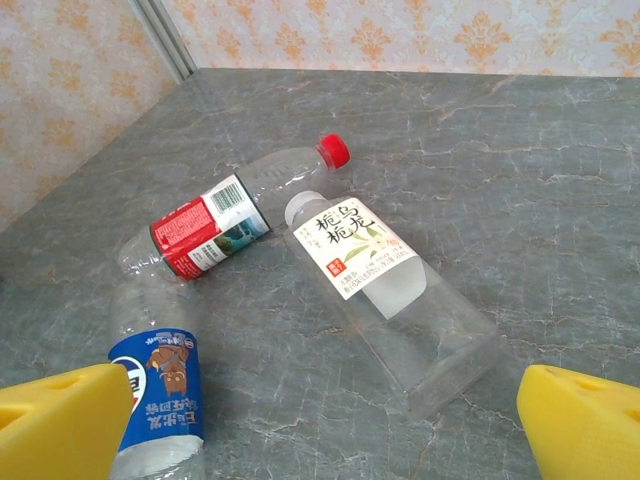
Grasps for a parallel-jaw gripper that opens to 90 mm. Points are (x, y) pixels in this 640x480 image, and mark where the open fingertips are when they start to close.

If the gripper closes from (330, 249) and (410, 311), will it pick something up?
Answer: No

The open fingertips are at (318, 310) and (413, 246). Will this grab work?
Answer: Yes

